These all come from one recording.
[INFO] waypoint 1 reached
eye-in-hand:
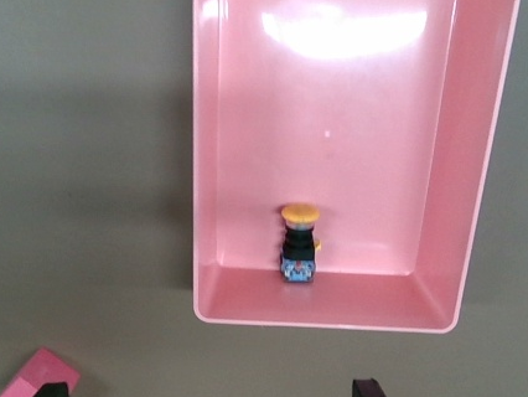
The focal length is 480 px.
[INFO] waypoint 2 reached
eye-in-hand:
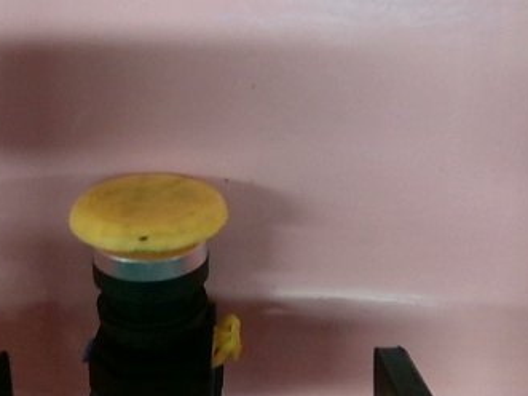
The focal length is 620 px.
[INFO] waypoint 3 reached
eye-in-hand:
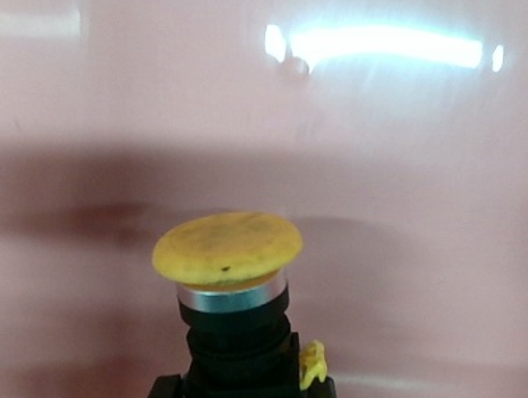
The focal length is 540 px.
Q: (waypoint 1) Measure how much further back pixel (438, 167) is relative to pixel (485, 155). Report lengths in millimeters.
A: by 85 millimeters
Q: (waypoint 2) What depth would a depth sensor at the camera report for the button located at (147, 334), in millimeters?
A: The button located at (147, 334) sits about 159 millimeters away.
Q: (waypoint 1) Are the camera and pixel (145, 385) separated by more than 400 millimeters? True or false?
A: True
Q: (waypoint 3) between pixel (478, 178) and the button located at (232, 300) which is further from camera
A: Pixel (478, 178) is the farther one.
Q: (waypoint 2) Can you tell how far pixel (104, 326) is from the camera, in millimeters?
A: Roughly 161 millimeters.
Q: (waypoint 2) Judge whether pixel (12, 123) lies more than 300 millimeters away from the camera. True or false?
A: False
